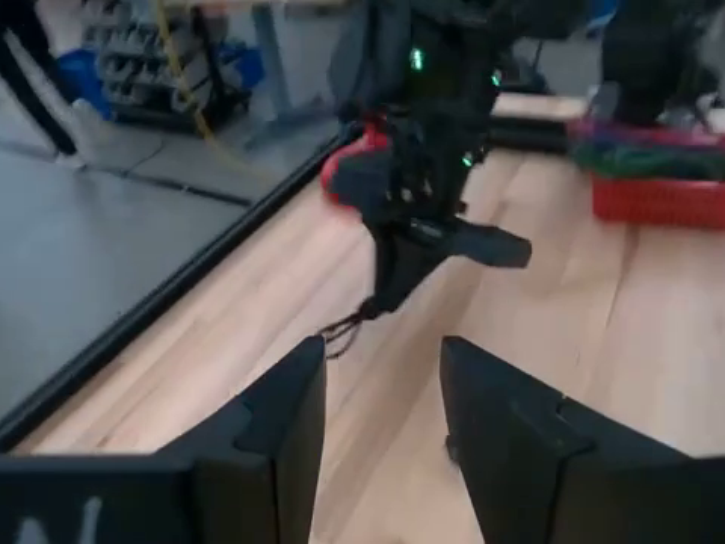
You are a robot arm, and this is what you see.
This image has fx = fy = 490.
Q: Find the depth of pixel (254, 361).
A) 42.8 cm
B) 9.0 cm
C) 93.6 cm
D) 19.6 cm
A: A)
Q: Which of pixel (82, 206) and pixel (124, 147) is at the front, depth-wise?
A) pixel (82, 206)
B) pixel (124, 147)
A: A)
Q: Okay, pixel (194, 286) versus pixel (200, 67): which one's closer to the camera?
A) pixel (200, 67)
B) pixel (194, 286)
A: B)
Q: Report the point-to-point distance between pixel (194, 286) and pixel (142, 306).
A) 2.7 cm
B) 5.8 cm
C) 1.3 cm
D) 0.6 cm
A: B)
